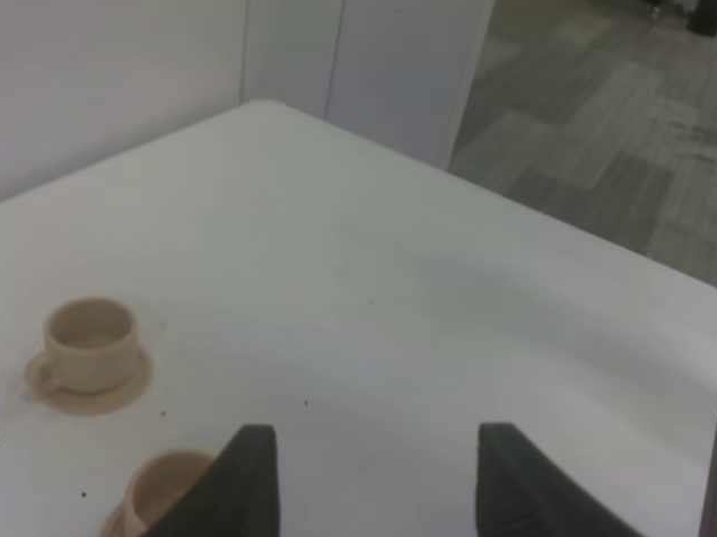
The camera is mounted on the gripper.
- Which of pixel x=552, y=183 and pixel x=449, y=261 is at the front, depth-wise? Answer in a sentence.
- Pixel x=449, y=261 is the nearer one.
- I'm trying to figure out if pixel x=195, y=106 or pixel x=504, y=337 is closer to the camera. Which? Answer in a sentence.
- Pixel x=504, y=337 is nearer the lens.
- Looking at this photo, what's the depth of pixel x=67, y=60? Answer in a sentence.
- The depth is 57.6 centimeters.
